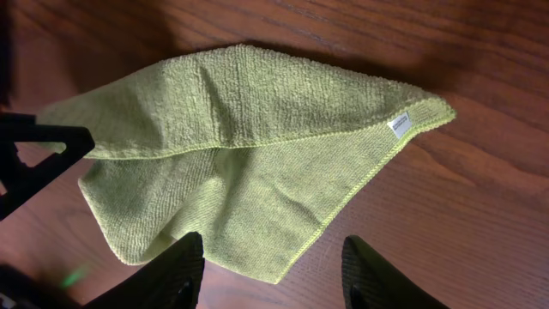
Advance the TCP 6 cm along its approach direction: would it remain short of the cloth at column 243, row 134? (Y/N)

Y

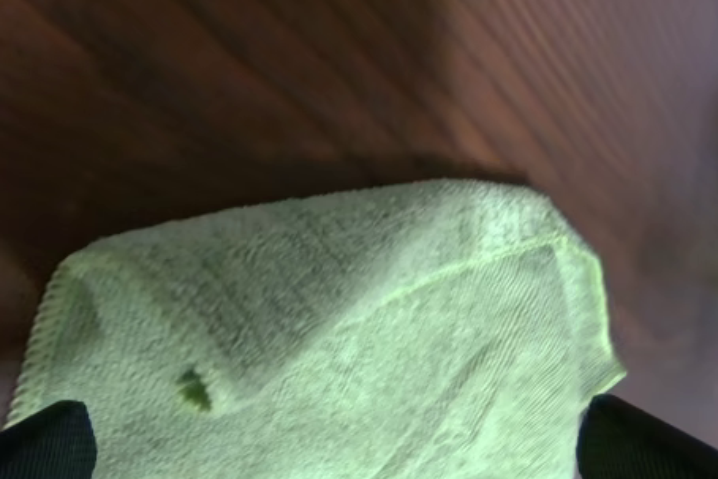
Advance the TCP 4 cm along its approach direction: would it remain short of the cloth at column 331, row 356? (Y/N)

Y

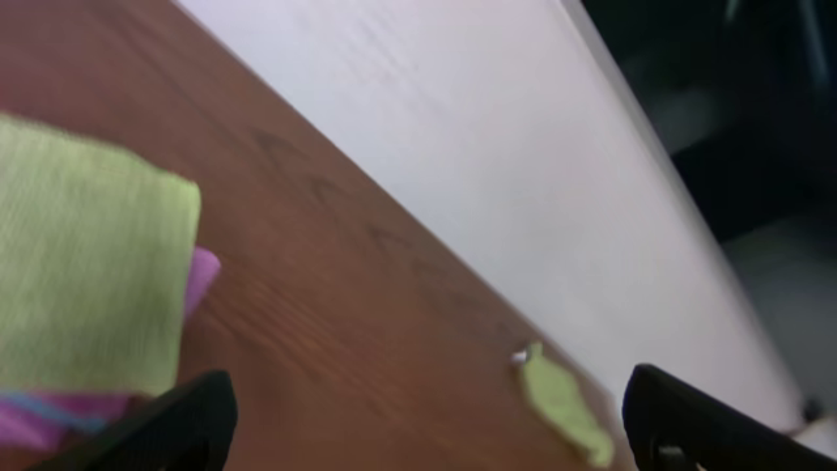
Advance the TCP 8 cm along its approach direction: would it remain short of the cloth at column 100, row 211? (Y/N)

Y

